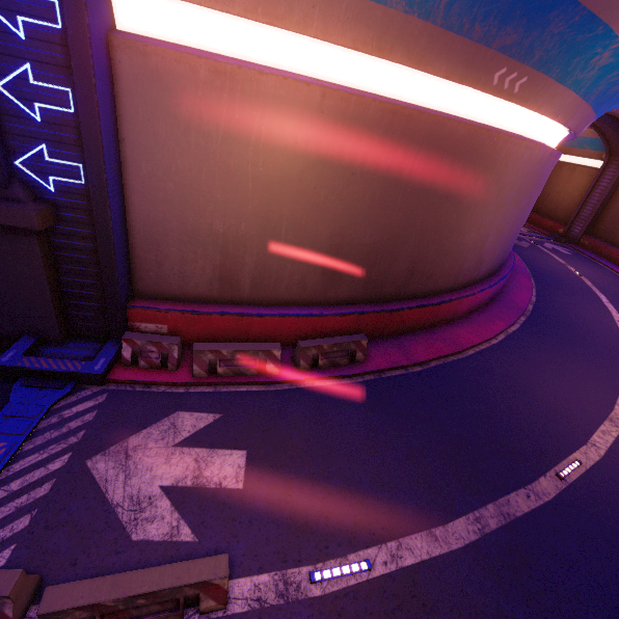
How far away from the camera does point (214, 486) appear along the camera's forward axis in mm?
7056

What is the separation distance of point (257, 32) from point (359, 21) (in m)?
2.29

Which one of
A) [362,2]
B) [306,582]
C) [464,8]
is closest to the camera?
[306,582]

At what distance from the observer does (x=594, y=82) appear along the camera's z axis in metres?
11.2

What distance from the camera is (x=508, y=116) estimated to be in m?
11.4

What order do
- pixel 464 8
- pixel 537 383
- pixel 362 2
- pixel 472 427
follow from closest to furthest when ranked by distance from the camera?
pixel 362 2, pixel 464 8, pixel 472 427, pixel 537 383

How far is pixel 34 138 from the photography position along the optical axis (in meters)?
7.22

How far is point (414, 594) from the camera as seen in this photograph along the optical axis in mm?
6063

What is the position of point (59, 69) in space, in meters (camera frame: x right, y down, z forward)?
(-4.99, -4.81, 6.64)

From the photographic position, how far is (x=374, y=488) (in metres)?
7.69

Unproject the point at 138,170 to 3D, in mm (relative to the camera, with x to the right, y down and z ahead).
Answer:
(-4264, -3463, 8297)

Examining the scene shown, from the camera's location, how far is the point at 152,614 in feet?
16.3

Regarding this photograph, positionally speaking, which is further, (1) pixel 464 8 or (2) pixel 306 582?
(1) pixel 464 8

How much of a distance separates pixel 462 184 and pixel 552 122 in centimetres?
575

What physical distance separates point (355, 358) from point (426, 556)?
5676 millimetres

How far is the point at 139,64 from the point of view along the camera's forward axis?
23.6 feet

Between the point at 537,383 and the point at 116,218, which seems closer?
the point at 116,218

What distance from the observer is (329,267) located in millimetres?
10992

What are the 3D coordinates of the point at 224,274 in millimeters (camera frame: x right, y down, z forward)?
(-2579, -1063, 10133)

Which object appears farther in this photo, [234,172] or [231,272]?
[231,272]

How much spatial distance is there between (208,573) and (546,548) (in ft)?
23.4

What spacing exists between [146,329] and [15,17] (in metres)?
7.21

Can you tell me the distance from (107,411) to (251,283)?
5.14m
